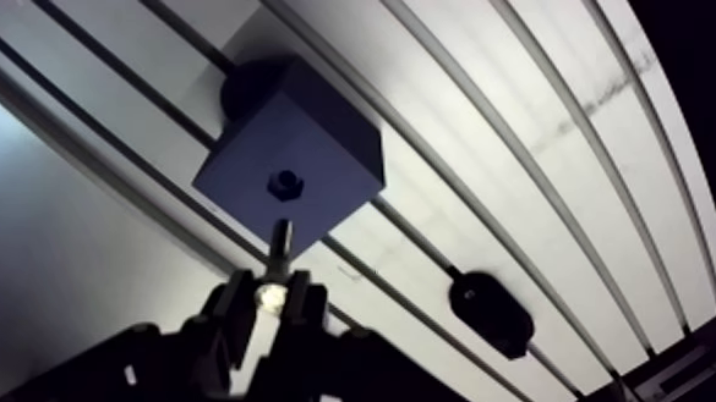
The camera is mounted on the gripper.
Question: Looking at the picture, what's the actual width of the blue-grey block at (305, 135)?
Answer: 9.5 cm

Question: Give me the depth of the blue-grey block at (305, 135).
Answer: 22.5 cm

